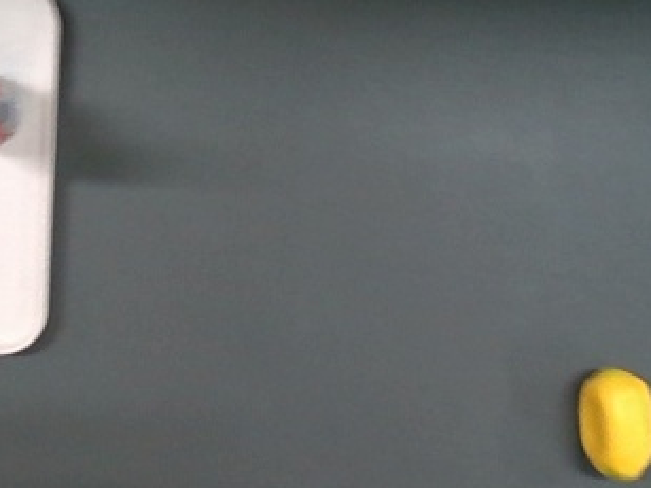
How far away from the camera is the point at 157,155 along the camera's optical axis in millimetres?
591

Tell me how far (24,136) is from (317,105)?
0.688 ft

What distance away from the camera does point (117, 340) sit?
0.596 m

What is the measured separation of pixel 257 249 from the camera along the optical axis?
1.958 feet

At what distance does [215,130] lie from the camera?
59.2 cm

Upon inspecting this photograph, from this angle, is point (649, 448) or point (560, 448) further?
point (560, 448)

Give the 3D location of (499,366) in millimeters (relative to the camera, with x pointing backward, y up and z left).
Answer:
(-607, -91, -129)

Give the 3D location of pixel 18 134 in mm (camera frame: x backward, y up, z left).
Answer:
(-586, 77, 219)

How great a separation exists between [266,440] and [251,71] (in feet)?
0.881

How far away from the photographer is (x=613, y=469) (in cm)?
57.4

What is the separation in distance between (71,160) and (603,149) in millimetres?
382

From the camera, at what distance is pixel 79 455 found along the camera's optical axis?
1.963 ft

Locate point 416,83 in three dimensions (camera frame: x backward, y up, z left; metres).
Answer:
(-0.596, 0.112, -0.064)

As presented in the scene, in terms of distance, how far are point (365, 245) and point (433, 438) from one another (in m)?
0.154

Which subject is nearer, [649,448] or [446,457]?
[649,448]

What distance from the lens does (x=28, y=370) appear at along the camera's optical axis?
1.949ft

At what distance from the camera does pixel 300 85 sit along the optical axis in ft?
1.945

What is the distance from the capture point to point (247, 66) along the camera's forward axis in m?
0.591

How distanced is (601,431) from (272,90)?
0.335 meters

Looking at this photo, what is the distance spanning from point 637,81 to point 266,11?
26.7cm
